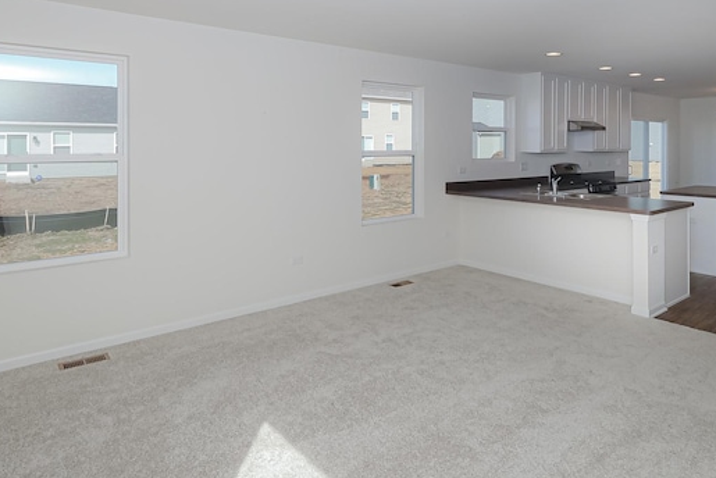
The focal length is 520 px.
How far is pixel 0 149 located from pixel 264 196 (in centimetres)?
185

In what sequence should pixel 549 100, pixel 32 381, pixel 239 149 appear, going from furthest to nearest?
1. pixel 549 100
2. pixel 239 149
3. pixel 32 381

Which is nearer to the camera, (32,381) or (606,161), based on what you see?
(32,381)

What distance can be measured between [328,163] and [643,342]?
2.89m

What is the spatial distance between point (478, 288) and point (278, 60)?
2.80 meters

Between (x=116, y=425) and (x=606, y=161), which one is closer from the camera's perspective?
(x=116, y=425)

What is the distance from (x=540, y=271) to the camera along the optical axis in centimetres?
529

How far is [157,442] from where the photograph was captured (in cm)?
246

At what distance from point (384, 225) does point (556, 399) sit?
9.29 ft

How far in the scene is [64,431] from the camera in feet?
8.43

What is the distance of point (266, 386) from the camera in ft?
9.95

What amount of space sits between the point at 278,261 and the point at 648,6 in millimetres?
3370

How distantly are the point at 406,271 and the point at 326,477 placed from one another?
3522 millimetres

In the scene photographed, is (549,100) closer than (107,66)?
No

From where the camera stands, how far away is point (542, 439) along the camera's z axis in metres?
2.44

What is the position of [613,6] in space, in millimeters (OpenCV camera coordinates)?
(1736, -1581, 3495)

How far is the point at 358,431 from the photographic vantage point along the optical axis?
2.54 meters

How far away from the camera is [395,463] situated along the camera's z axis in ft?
7.45

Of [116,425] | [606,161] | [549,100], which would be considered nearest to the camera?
[116,425]

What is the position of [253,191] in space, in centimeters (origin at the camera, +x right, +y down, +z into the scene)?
(-86, -40, 431)

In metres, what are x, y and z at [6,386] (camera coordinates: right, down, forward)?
(-2.05, 0.86, 3.08)

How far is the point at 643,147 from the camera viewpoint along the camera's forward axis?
31.2 ft

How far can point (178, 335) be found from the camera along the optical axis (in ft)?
12.8
